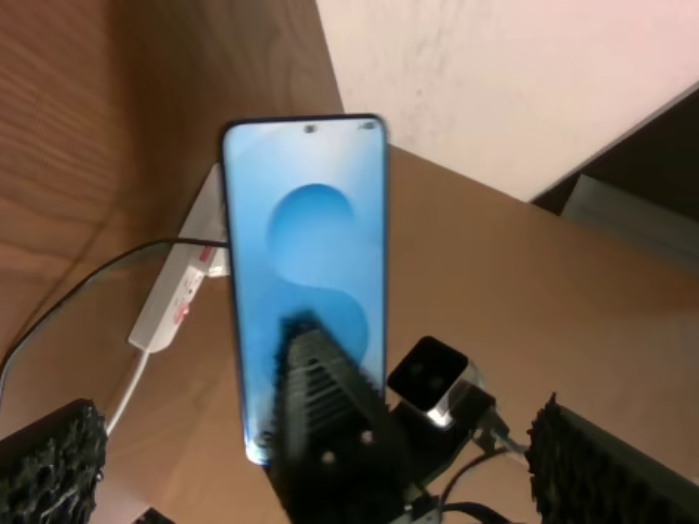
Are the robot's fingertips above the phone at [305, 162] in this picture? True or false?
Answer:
False.
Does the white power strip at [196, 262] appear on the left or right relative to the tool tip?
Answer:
Left, judging by the image.
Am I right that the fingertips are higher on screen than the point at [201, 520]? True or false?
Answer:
True.
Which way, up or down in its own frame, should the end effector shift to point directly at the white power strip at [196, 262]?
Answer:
It's down.
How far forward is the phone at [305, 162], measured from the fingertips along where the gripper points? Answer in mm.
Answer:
Estimated 126 millimetres.
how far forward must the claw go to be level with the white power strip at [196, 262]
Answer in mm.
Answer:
343 millimetres or so.
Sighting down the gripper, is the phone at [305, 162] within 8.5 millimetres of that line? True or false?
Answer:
False.
